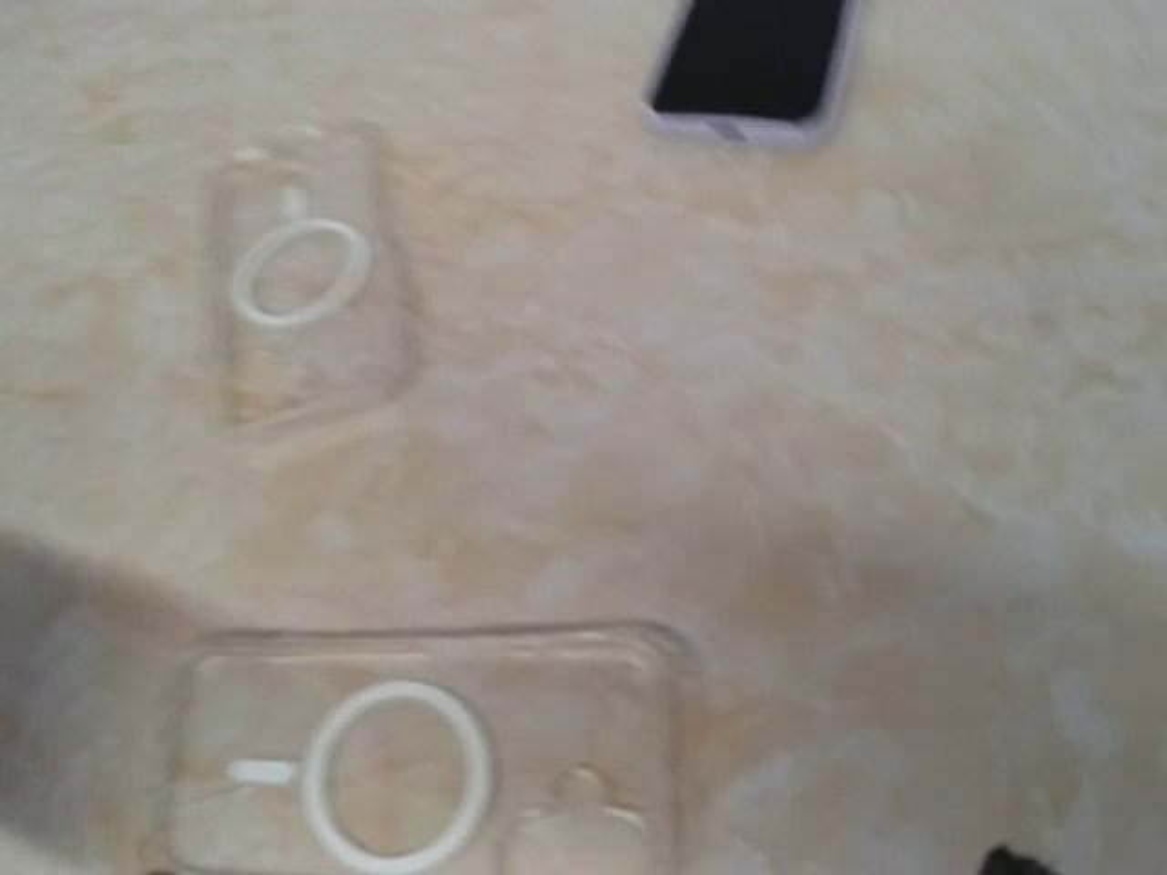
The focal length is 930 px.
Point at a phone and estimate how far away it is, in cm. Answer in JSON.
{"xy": [755, 72], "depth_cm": 35.2}
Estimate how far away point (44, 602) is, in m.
0.30
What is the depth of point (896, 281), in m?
0.30
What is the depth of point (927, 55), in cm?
35.8
